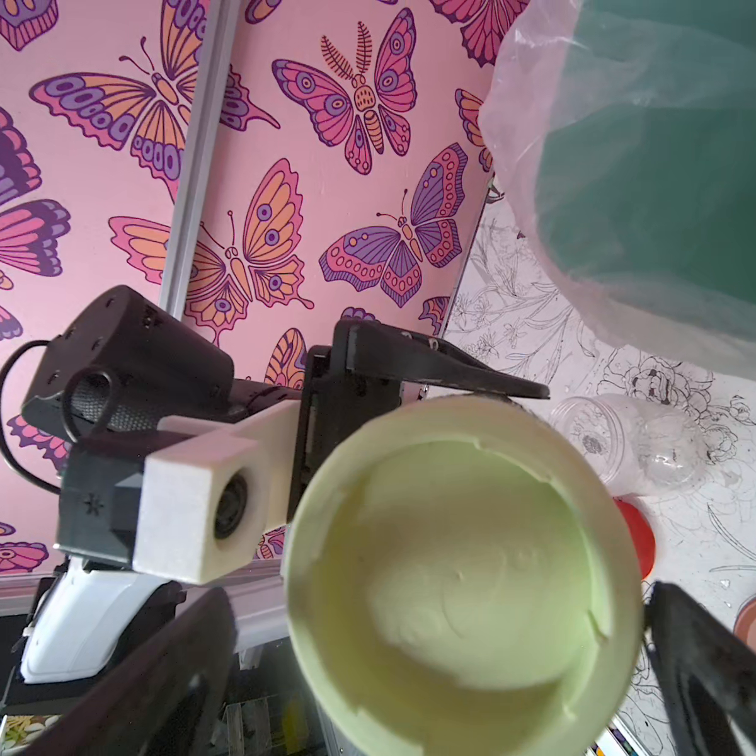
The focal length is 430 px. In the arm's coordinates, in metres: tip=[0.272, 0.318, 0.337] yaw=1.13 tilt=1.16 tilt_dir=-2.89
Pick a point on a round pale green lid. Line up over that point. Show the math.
Round pale green lid: pixel (463, 594)
Going straight down, the gripper lands at: (457, 611)
Error right in the image: about 0.001 m
Error up in the image: about 0.003 m
Image right, in the arm's axes = (cos(yaw), sin(yaw)) = (cos(1.13), sin(1.13)) = (0.427, 0.904)
Image up, in the arm's axes = (-sin(yaw), cos(yaw)) = (-0.904, 0.427)
Move = error right * image right + error up * image up = 0.001 * (0.427, 0.904) + 0.003 * (-0.904, 0.427) = (-0.002, 0.002) m
New position = tip + move = (0.272, 0.318) + (-0.002, 0.002) = (0.270, 0.320) m
Distance to move = sqrt((-0.002)^2 + 0.002^2) = 0.003 m
Lined up already (within 0.02 m)? 0.003 < 0.02, so yes
